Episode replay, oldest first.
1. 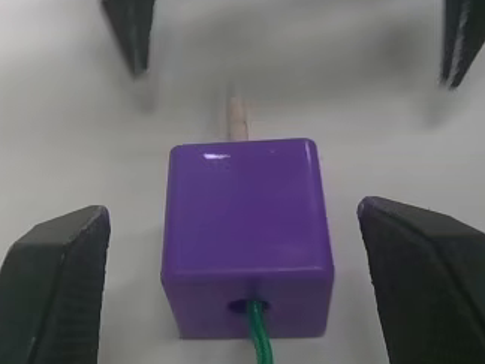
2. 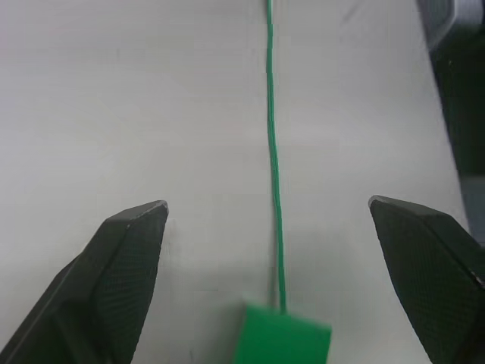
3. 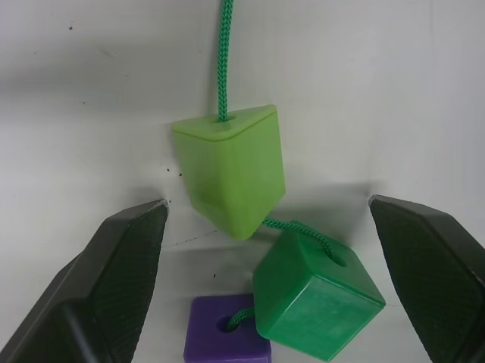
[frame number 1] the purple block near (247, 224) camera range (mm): 102
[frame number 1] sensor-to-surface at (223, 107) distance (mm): 151
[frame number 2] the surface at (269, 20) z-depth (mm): 175
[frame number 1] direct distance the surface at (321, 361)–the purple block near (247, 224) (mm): 31
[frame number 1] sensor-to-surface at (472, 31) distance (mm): 127
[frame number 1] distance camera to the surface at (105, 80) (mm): 159
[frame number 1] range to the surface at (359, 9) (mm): 171
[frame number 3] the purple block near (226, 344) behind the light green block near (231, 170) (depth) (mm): 25
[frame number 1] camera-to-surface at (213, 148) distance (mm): 112
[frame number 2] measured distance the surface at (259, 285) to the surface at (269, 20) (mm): 148
